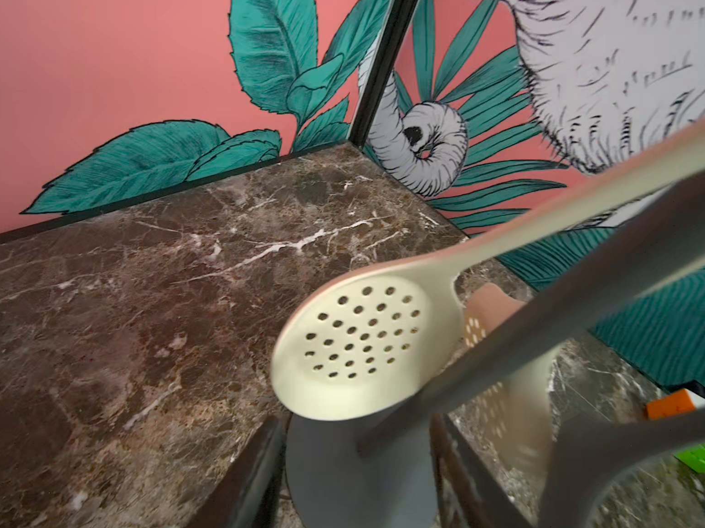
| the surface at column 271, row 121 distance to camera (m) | 0.491 |
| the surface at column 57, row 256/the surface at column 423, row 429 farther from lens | surface at column 57, row 256 |
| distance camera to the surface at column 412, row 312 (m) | 0.157 |
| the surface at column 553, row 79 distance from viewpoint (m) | 0.456 |
